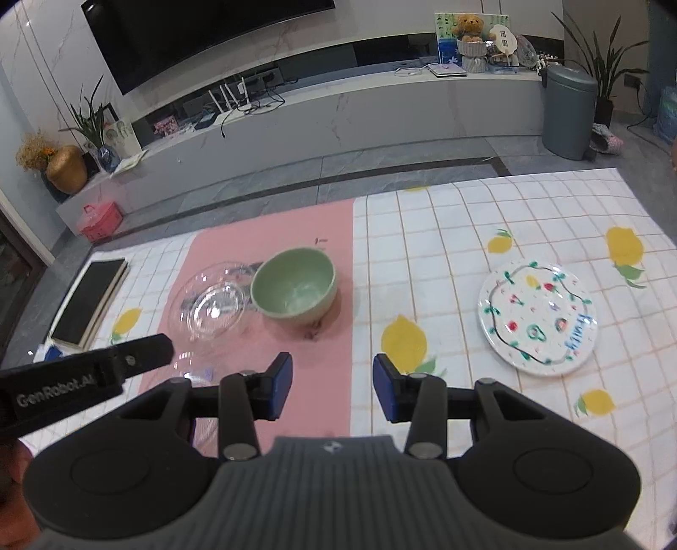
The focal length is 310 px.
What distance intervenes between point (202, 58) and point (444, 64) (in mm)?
1227

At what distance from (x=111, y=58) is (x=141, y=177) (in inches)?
30.29

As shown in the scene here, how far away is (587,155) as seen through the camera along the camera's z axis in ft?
3.41

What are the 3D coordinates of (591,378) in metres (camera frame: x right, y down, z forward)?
(0.267, 0.097, 0.236)

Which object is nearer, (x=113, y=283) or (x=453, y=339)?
(x=453, y=339)

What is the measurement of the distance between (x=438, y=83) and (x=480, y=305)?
4.064 ft

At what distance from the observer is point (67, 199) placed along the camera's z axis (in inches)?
65.00

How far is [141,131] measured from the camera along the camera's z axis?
61.44 inches

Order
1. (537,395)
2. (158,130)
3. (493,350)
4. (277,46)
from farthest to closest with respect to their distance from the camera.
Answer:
(158,130)
(277,46)
(493,350)
(537,395)

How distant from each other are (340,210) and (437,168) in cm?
90.2

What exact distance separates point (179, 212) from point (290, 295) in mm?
1414

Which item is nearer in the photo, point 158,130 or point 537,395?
point 537,395

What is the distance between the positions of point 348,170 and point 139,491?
140.4 centimetres

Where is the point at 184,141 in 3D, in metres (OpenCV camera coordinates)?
(-0.761, -0.736, 1.377)

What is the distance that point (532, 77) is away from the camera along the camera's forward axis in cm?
101.5

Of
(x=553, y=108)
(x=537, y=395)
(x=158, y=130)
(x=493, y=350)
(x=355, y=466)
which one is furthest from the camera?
(x=158, y=130)

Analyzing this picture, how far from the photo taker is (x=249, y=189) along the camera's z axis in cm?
144.2

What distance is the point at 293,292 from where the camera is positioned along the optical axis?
390 mm

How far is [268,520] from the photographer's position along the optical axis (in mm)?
38

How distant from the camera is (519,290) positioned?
1.048ft

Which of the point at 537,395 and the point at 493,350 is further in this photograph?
the point at 493,350

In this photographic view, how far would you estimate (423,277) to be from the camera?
1.220 feet

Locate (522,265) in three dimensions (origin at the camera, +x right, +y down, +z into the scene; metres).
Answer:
(0.228, -0.024, 0.333)
